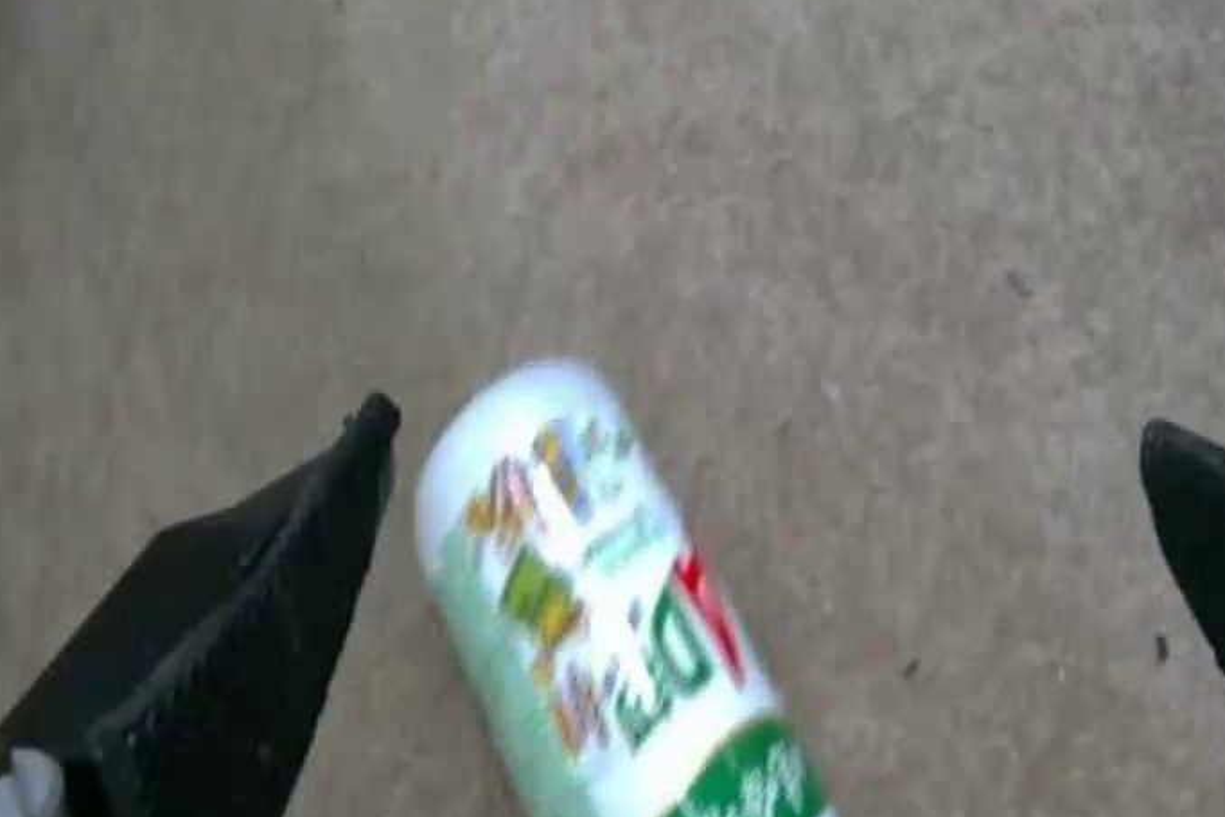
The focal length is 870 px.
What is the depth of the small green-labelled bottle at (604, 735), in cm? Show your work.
True span ≈ 5.1 cm
Edge pixels: (511, 777), (763, 666)
Span in pixels = √((763 - 511)² + (777 - 666)²) = 275 px
Distance from the camera = focal length × true span / span in pixels = 870 × 5.1 / 275 = 16.1 cm
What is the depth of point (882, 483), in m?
0.237
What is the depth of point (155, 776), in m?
0.078
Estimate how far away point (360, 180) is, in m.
0.240
